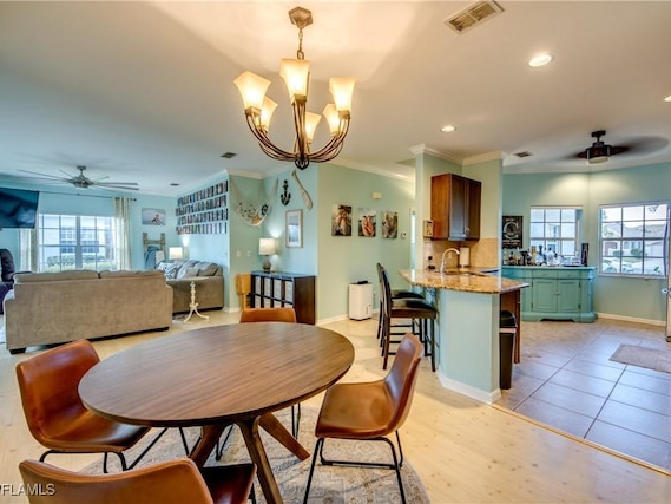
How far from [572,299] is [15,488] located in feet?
21.0

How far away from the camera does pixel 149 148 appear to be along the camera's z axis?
4.54 meters

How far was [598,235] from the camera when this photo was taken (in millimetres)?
5192

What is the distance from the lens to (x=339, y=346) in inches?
65.7

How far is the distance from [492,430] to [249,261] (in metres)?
4.96

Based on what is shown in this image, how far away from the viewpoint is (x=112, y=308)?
4.28 m

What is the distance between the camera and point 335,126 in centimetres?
219

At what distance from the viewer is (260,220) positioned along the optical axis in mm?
5994

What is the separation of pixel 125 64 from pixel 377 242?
4.24 meters

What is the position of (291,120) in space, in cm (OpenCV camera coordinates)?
(-46, -142, 341)

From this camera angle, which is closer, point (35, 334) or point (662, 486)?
point (662, 486)

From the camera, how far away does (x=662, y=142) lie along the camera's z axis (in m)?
3.83

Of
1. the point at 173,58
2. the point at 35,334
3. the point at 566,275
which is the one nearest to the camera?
the point at 173,58

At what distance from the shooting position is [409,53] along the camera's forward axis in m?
2.13

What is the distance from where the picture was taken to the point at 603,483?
1.61 metres

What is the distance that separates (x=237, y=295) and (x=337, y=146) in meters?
4.47

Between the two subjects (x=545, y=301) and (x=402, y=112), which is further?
(x=545, y=301)

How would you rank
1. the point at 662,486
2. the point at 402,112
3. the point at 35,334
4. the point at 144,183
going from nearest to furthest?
the point at 662,486
the point at 402,112
the point at 35,334
the point at 144,183

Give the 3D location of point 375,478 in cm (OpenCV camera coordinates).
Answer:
(23, 125, 172)

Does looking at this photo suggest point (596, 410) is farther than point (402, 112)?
No

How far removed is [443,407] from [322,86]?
2.78 m

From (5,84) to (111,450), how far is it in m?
3.18

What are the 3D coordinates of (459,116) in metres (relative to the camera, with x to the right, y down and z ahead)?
(1.29, -1.41, 3.18)
